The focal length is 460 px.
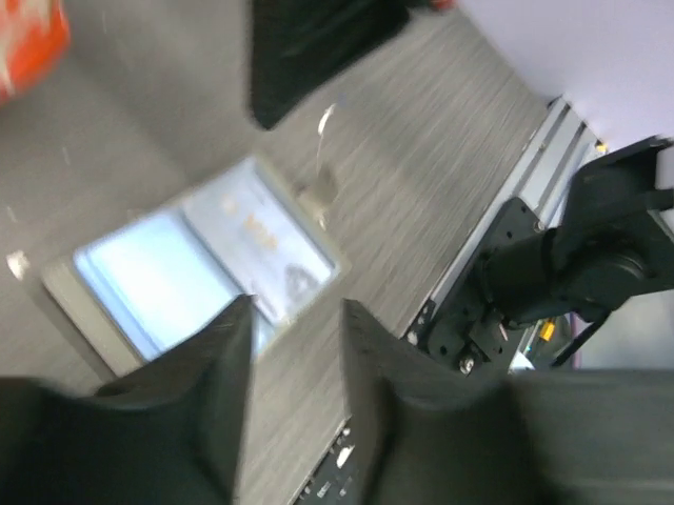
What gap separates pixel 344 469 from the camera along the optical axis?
0.265 meters

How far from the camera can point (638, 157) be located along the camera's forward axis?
28.5 cm

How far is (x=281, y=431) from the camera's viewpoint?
9.98 inches

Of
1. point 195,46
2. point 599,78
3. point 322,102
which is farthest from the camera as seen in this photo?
point 599,78

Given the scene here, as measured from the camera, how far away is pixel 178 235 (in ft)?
0.804

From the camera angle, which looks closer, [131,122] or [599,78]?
[131,122]

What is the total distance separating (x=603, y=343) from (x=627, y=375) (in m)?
0.461

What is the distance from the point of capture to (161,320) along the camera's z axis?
0.730 feet

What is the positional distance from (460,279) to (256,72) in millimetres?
235

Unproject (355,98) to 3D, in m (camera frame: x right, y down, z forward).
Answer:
(0.014, -0.125, 0.372)

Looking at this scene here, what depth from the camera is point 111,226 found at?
0.239 meters

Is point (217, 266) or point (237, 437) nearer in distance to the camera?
point (237, 437)

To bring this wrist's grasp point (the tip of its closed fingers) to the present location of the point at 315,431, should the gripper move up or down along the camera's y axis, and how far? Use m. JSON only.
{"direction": "down", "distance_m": 0.086}

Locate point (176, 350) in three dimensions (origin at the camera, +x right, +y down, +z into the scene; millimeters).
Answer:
(-34, 21, 95)

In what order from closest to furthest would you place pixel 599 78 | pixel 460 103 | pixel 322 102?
pixel 322 102 < pixel 460 103 < pixel 599 78

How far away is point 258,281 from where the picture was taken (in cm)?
26.3

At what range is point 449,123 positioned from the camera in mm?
427

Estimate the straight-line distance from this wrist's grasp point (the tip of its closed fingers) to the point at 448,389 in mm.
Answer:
80

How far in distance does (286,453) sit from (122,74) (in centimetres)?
24.7

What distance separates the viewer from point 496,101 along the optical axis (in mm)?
482

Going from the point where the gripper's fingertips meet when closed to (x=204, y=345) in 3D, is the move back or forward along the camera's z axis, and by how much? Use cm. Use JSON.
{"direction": "back", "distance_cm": 5.0}

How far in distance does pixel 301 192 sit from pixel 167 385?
0.247 metres

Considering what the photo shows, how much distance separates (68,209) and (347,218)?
0.178 metres

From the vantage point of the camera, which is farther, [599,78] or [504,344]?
[599,78]

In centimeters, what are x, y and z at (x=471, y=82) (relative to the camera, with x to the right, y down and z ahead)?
(13.4, -17.1, 46.9)

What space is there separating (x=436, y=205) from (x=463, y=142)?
0.282 ft

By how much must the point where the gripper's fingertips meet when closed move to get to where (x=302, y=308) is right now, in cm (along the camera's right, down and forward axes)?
(-0.8, 1.5, 12.6)
